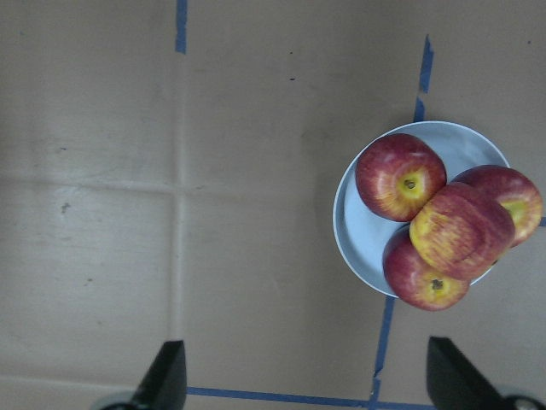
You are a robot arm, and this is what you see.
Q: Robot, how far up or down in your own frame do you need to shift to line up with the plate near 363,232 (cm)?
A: up 0.7 cm
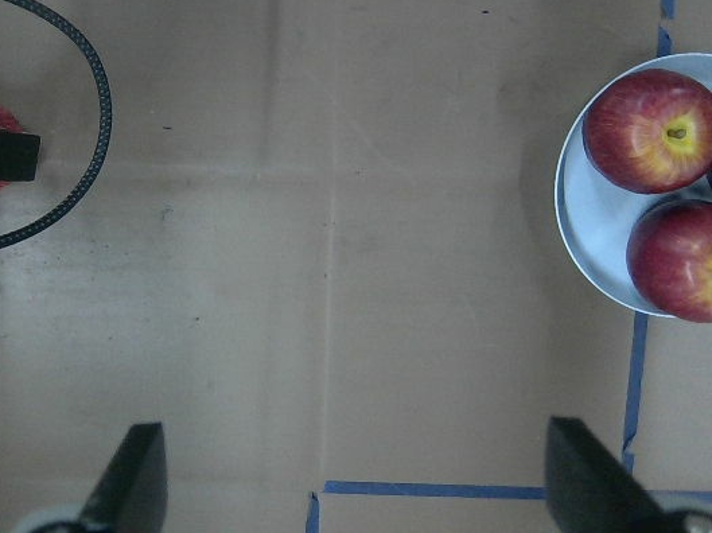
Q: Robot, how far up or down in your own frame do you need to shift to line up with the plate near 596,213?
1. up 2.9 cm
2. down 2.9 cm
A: 1.
